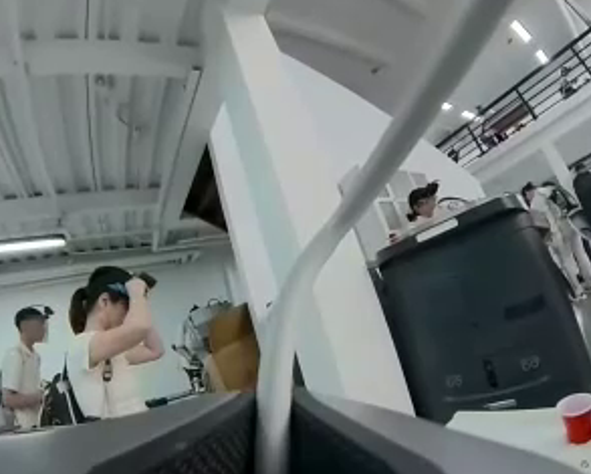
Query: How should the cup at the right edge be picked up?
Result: Grip it gently around its sides and keep it upright in case there is something in it.
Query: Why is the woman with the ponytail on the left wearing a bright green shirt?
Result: Her shirt is white or cream, not green.
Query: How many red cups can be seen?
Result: There is one red cup.
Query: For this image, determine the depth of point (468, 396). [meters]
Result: 0.80 m
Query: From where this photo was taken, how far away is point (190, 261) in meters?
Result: 4.11 m
